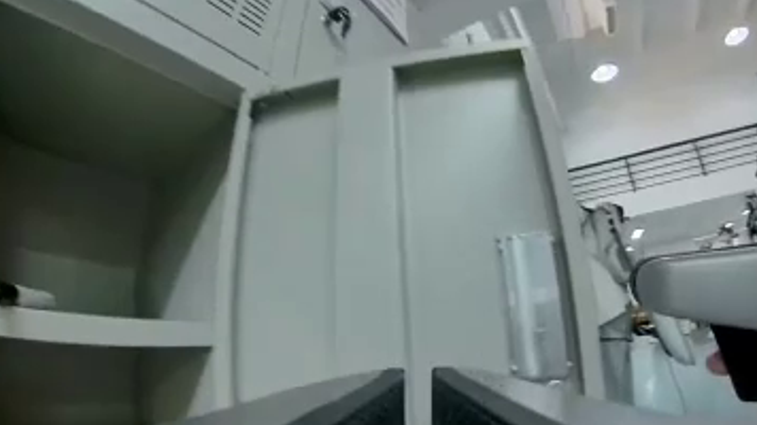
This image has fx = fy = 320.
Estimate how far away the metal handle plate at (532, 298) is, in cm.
19.2
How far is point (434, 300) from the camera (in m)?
0.197
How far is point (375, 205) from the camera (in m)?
0.212
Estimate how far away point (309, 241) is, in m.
0.229
